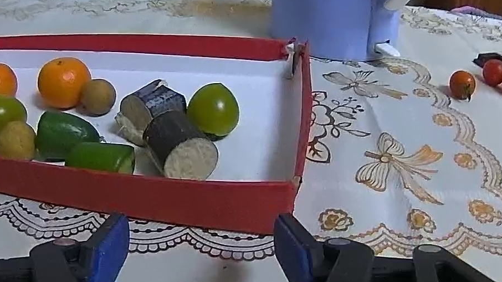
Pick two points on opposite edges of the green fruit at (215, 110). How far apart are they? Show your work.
Real span ≈ 3.4 cm
Edge pixels: (196, 91), (234, 129)
Apparent span = √((234 − 196)² + (129 − 91)²) = 54 px
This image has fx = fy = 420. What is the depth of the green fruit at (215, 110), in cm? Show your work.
Depth = focal length × real span ÷ apparent span = 420 × 3.4 ÷ 54 = 26.4 cm
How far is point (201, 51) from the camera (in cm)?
35.7
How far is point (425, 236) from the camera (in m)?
0.190
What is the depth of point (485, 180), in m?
0.227
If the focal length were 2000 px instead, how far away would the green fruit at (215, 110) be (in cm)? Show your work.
Depth = focal length × real span ÷ apparent span = 2000 × 3.4 ÷ 54 = 125.9 cm
